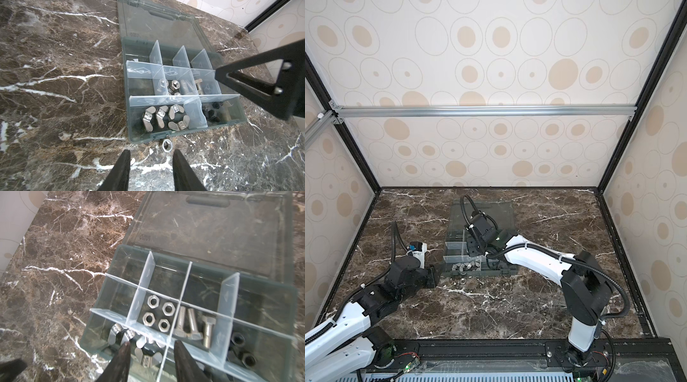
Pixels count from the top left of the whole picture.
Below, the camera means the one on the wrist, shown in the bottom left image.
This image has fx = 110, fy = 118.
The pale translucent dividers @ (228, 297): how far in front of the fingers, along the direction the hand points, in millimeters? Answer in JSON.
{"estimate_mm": 82}
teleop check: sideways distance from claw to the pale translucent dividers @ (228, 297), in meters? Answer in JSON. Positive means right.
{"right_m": 0.123}
